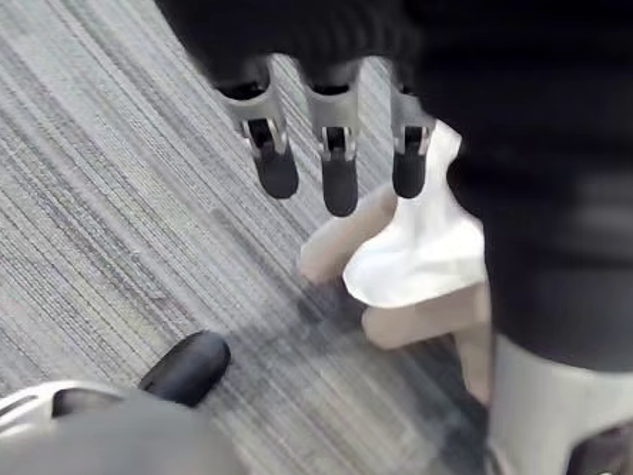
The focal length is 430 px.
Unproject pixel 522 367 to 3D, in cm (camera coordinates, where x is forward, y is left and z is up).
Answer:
(6.3, -3.3, -2.0)

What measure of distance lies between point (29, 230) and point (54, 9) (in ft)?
0.995

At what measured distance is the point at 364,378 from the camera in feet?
1.936

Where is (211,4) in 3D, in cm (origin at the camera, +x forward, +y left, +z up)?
(7.8, 1.7, 3.8)

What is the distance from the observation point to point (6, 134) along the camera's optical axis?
2.015 ft

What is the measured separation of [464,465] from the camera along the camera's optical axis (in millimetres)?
576

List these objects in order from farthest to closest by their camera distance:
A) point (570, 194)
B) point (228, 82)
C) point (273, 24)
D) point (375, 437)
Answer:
1. point (375, 437)
2. point (228, 82)
3. point (273, 24)
4. point (570, 194)

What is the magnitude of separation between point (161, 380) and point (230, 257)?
17.4cm

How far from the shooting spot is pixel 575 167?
0.049 m

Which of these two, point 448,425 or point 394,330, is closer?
point 394,330

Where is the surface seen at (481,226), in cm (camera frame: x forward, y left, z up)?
(6.4, -2.5, 0.2)

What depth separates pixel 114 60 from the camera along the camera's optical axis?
2.135ft

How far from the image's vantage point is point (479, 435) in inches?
23.10

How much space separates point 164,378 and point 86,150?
0.315 metres

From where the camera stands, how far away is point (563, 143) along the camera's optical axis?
49 millimetres

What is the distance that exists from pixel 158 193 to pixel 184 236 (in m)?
0.066

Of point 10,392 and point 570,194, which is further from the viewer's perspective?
point 10,392

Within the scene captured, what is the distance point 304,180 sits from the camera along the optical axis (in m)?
0.642

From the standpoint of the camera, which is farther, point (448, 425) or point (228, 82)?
point (448, 425)

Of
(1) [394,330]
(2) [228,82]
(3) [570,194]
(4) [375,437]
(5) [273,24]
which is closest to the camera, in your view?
(3) [570,194]

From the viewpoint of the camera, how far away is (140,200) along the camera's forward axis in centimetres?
61.3

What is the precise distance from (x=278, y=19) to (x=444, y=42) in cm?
3.2
